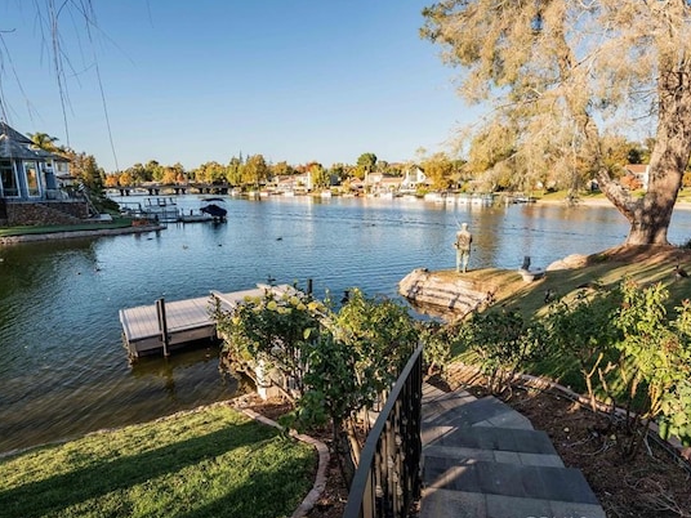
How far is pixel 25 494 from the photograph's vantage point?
456cm

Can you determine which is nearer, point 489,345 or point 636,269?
point 489,345

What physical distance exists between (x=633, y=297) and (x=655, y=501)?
1761mm

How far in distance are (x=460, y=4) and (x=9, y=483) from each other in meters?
17.6

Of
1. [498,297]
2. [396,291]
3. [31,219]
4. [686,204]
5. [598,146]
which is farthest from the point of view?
[686,204]

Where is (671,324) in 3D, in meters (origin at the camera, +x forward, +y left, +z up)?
(3.48, -3.00, -0.60)

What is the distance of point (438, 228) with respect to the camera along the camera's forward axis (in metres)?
40.2

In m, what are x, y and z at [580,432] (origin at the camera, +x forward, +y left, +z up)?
(4.46, -2.76, -2.03)

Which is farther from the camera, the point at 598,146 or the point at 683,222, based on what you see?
the point at 683,222

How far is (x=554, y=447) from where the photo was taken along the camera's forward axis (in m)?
4.18

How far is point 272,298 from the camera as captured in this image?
444 centimetres

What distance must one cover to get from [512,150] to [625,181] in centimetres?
5749

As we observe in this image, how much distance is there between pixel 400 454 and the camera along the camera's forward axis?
2.34 metres

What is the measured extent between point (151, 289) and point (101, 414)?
10.8 meters

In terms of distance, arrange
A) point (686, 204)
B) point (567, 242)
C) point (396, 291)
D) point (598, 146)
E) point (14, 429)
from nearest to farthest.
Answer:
point (14, 429) → point (598, 146) → point (396, 291) → point (567, 242) → point (686, 204)

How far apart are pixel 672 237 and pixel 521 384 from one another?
109 ft

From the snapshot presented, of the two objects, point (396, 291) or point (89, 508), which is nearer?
point (89, 508)

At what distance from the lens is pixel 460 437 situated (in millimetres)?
4230

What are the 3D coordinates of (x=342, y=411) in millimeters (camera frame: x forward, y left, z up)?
(2944, 21, -1157)

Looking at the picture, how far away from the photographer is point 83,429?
8.15 metres

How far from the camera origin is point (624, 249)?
13368 millimetres

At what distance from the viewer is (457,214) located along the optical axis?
5351 cm

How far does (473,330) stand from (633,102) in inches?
348
